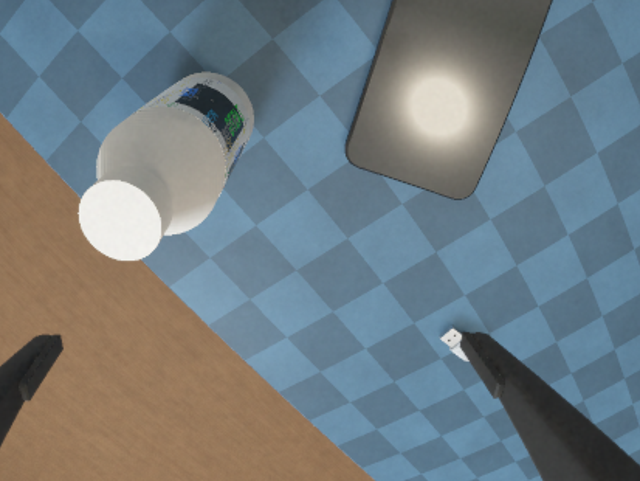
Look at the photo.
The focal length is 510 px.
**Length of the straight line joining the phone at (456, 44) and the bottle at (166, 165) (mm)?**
About 156 millimetres apart.

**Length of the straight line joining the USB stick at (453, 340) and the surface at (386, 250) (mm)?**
About 81 millimetres apart.

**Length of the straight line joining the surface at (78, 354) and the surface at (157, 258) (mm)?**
About 1417 millimetres apart.

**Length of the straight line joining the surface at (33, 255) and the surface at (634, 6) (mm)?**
About 1498 millimetres apart.

